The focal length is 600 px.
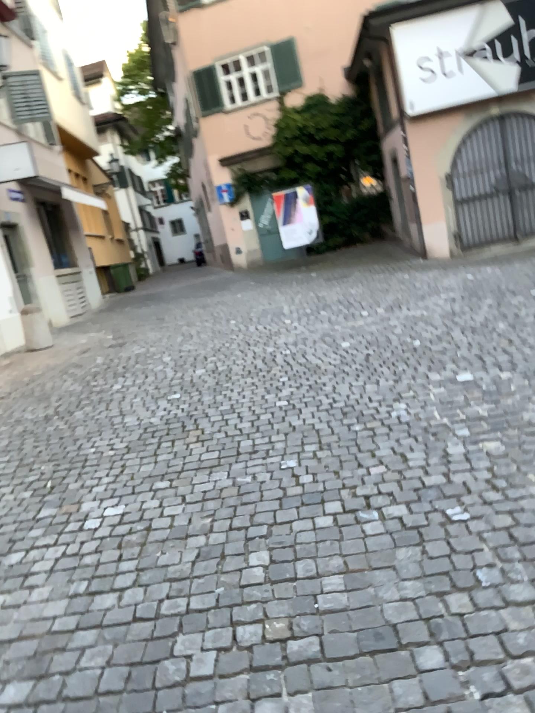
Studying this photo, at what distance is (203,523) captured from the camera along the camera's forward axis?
112 inches

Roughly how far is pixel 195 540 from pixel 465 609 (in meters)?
1.23

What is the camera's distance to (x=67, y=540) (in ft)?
9.63

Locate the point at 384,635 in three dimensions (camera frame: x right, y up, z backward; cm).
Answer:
(38, -92, -192)

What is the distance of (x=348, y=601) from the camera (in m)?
2.11

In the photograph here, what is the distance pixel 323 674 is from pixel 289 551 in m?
0.70

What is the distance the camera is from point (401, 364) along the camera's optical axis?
15.9 feet

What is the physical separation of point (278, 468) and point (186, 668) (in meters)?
1.50

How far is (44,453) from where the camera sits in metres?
4.25

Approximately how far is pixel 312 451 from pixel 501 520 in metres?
1.28

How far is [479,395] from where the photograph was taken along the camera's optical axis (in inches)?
153

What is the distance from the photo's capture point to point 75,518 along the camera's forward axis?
3.16 metres

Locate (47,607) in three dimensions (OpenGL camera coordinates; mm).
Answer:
(-877, -1037, -2406)

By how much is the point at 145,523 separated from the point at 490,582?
163 cm

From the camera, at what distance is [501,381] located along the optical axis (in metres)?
4.09

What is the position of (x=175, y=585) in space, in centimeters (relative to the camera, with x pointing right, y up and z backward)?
(-36, -94, -240)

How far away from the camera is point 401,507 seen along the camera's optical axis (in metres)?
2.68

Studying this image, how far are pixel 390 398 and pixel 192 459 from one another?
1.43 m
